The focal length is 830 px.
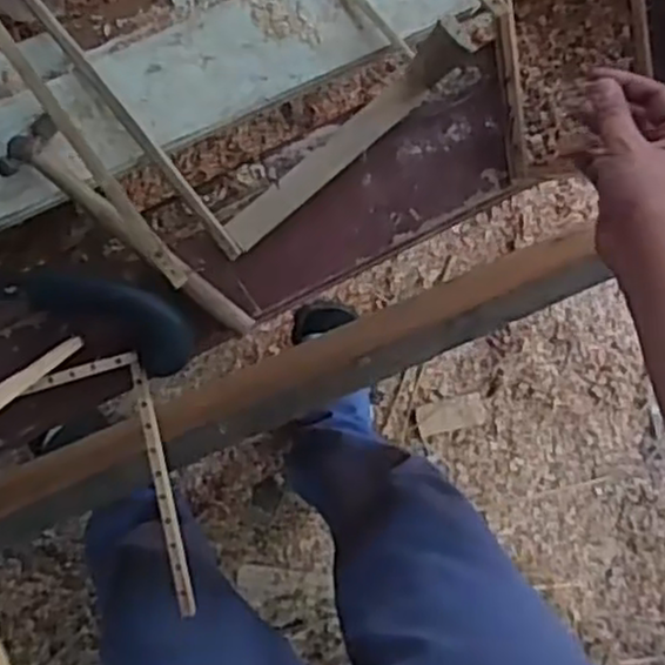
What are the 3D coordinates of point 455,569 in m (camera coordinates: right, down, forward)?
(0.100, 0.185, 0.737)

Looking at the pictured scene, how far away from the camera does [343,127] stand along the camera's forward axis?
0.668 m

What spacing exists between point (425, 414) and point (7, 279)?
32.54 inches

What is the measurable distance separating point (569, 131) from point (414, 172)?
0.437 ft

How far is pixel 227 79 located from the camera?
0.674 meters

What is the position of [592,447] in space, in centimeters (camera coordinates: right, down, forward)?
(41.7, 17.1, 141.2)

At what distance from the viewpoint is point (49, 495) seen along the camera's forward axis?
77.3 centimetres

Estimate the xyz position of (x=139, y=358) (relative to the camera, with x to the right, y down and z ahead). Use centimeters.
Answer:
(-15.8, 1.7, 69.3)

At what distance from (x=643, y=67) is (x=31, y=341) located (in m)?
0.556

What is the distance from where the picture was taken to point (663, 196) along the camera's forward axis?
1.691 feet

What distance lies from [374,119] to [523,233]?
26.38 inches

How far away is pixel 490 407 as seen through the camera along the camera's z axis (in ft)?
4.513

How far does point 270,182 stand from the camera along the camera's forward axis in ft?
2.264

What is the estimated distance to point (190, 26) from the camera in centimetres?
66.2

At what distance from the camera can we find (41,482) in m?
0.777

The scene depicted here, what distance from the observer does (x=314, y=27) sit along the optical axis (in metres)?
0.668

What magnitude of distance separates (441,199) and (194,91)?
0.227m

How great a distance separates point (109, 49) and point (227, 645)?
19.64 inches
